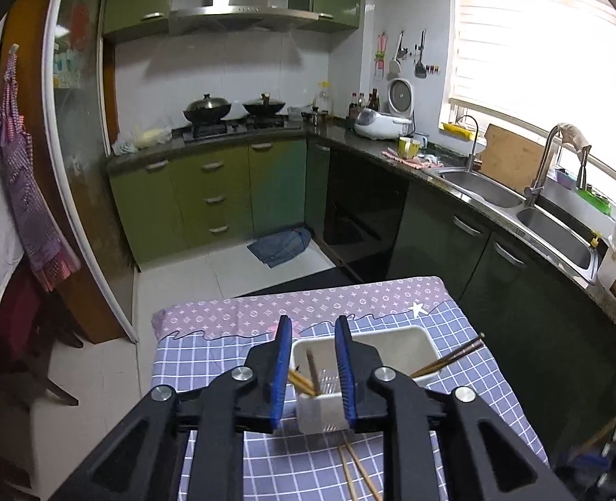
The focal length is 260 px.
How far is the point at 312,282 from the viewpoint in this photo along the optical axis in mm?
1611

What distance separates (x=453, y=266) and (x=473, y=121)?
35.91 inches

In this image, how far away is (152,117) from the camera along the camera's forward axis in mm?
1490

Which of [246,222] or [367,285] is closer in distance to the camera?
[367,285]

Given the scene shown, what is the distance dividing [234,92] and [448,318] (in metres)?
2.006

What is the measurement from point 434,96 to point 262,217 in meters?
1.404

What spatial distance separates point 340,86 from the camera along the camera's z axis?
183.2 centimetres

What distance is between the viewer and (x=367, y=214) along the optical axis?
1296 mm

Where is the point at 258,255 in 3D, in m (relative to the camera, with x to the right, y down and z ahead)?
(-0.344, 0.036, 1.797)

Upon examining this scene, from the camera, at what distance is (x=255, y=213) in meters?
1.782

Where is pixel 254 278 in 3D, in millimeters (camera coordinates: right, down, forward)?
(-337, 174, 1624)

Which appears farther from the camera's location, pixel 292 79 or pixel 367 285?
pixel 292 79

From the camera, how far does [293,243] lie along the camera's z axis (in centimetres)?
191.1

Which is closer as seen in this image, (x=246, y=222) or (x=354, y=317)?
(x=354, y=317)

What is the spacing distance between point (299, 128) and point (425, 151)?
81.7cm

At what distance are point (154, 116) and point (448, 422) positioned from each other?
6.931 feet

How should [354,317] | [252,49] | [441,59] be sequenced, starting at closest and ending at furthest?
[354,317]
[441,59]
[252,49]

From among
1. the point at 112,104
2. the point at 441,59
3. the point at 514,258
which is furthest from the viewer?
the point at 112,104

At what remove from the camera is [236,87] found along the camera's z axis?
1.675 metres

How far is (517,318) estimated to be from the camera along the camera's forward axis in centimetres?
63.8

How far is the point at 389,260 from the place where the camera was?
123.4 centimetres

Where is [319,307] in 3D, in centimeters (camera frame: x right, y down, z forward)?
(2.2, 10.7, 48.7)

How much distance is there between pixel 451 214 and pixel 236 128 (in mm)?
1387
